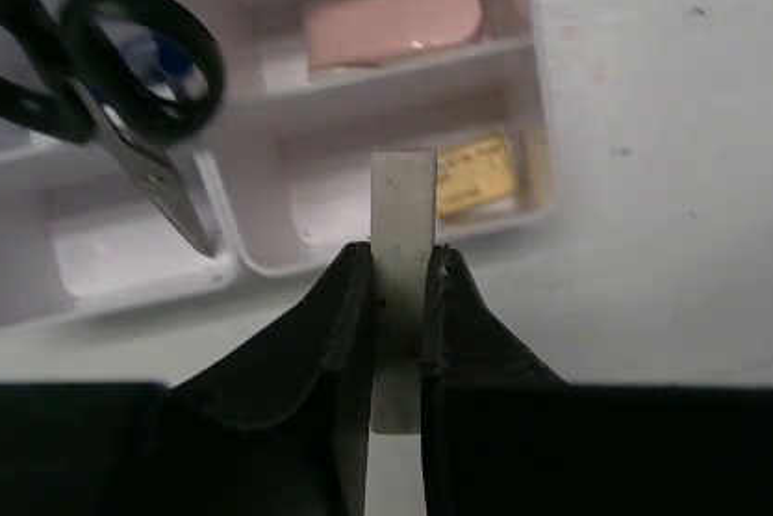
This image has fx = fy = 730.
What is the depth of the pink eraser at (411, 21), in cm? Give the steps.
Real span ~ 6.1 cm
Endpoints: (307, 38), (481, 11)
Apparent span = sqrt((481 - 307)**2 + (38 - 11)**2) = 176 px
Depth = focal length * real span / apparent span = 730 * 6.1 / 176 = 25.3 cm
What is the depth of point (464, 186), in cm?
26.7
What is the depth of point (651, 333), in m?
0.28
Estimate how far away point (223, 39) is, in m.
0.23
